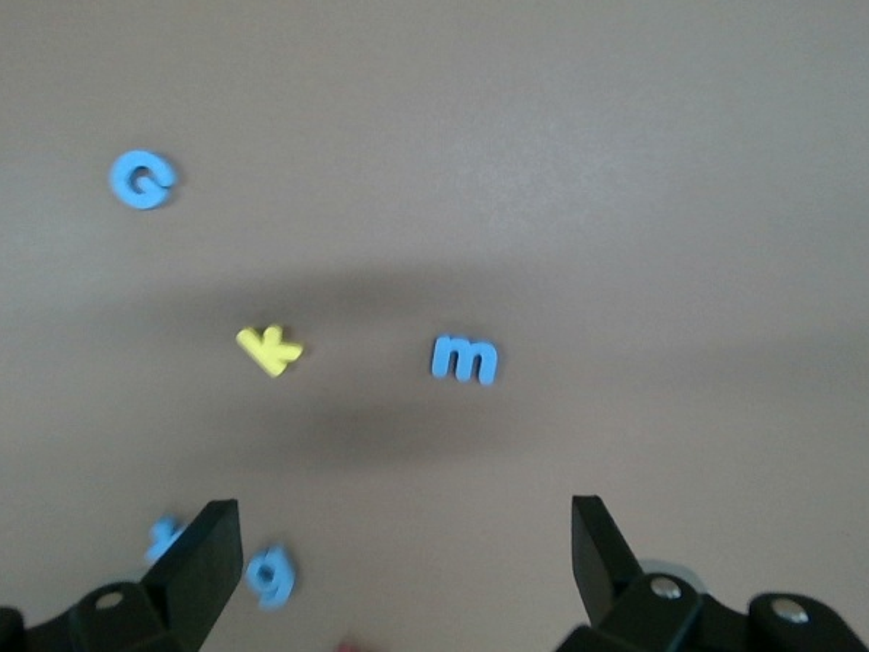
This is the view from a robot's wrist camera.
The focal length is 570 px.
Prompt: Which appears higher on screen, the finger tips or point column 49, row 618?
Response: The finger tips are higher in the image.

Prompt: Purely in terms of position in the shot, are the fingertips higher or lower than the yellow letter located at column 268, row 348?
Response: In the shot, the fingertips appear lower than the yellow letter located at column 268, row 348.

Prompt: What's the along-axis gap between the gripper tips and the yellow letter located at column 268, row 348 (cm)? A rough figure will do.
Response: Roughly 16 cm ahead of the tips.

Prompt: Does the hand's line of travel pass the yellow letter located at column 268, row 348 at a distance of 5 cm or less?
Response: No

